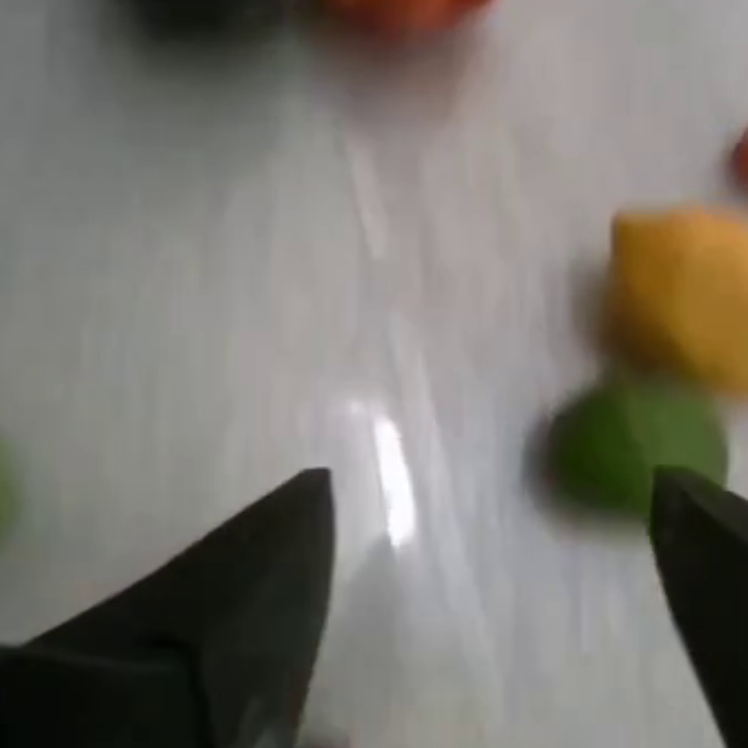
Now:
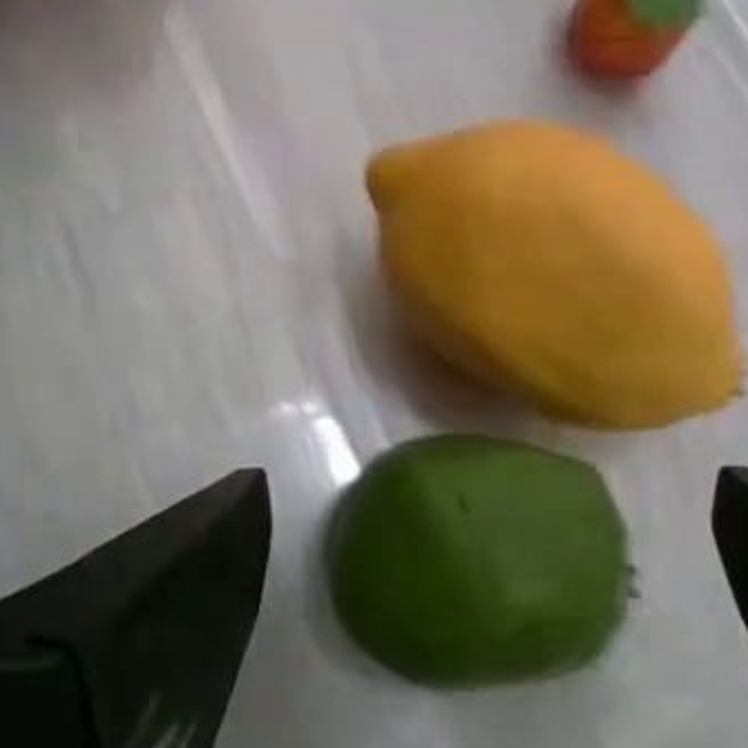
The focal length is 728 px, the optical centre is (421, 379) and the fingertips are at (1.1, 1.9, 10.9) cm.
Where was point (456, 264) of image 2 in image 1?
[664, 290]
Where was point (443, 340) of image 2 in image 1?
[643, 329]
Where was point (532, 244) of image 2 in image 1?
[711, 287]
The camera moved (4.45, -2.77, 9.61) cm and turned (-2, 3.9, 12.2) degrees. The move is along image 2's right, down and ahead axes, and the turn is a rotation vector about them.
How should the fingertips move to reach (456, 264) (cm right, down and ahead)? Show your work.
Match in image 1: (664, 290)
Lens distortion: small
With the camera's turn undone = (664, 290) rotated by (2, -3.9, -12.2) degrees = (585, 223)
Parallax in x = 585 - 456 = 129 px
Pixels from centre = 585 - 421 = 164 px
Depth = (focal length × move right - pixels from centre × move ahead) / parallax = (728 × 4.45 - 164 × 9.61) / 129 = (3239.6 - 1576.04) / 129 = 1663.56 / 129 = 12.9 cm
Right of the camera = (x - centre x) × depth / focal length = (456 - 421) × 12.9 / 728 = 0.6 cm
Down from the camera = (y - centre y) × depth / focal length = (264 - 379) × 12.9 / 728 = -2.0 cm
From the fingertips = (right, down, depth) - fingertips = (0.6, -2.0, 12.9) - (1.1, 1.9, 10.9) = (-0.5, -3.9, 2.0) cm
Between the fingers? no
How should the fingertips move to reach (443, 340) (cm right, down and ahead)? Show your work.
Match in image 1: (643, 329)
Lens distortion: small
With the camera's turn undone = (643, 329) rotated by (2, -3.9, -12.2) degrees = (573, 265)
Parallax in x = 573 - 443 = 130 px
Pixels from centre = 573 - 421 = 152 px
Depth = (focal length × move right - pixels from centre × move ahead) / parallax = (728 × 4.45 - 152 × 9.61) / 130 = (3239.6 - 1460.72) / 130 = 1778.88 / 130 = 13.7 cm
Right of the camera = (x - centre x) × depth / focal length = (443 - 421) × 13.7 / 728 = 0.4 cm
Down from the camera = (y - centre y) × depth / focal length = (340 - 379) × 13.7 / 728 = -0.7 cm
From the fingertips = (right, down, depth) - fingertips = (0.4, -0.7, 13.7) - (1.1, 1.9, 10.9) = (-0.7, -2.6, 2.8) cm
Between the fingers? no
